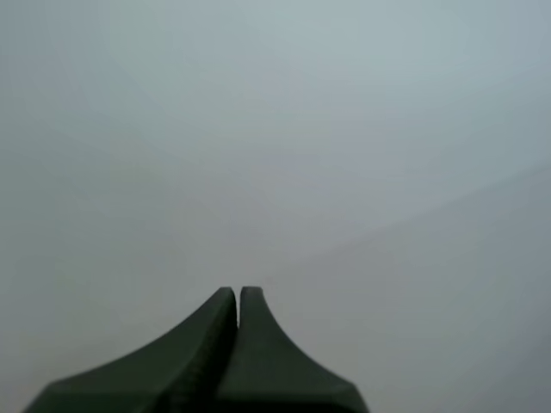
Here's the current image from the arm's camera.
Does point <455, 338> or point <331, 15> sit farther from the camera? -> Point <455, 338>
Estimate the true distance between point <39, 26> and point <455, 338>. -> 19.2 in
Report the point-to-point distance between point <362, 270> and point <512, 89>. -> 8.5 in
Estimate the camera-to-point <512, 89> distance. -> 11.8 in
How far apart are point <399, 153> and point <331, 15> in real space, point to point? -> 5.2 in
